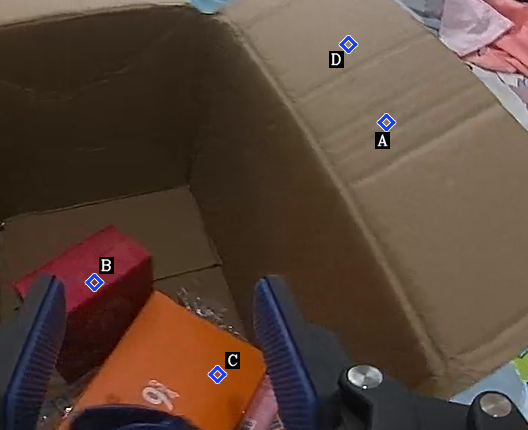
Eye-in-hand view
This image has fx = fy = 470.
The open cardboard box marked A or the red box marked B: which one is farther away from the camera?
red box
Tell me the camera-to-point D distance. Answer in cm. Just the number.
20.6
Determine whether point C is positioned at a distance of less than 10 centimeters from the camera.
No
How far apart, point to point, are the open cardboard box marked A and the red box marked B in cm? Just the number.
15.5
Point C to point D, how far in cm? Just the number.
17.5
